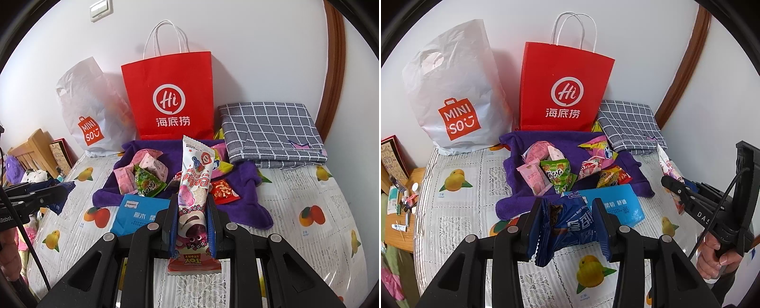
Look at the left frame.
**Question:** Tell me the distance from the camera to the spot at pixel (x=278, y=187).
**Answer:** 294mm

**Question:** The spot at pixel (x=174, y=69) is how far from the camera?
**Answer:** 288mm

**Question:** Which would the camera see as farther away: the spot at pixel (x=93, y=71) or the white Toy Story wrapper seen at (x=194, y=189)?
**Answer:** the spot at pixel (x=93, y=71)

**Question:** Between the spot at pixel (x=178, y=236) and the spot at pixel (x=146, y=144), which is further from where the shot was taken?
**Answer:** the spot at pixel (x=146, y=144)

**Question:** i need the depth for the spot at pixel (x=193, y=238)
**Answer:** 90mm

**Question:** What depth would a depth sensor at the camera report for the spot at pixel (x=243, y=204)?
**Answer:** 238mm

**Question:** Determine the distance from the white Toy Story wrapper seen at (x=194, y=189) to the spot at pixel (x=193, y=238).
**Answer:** 37mm

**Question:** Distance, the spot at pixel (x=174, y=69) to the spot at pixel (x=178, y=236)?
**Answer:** 330mm

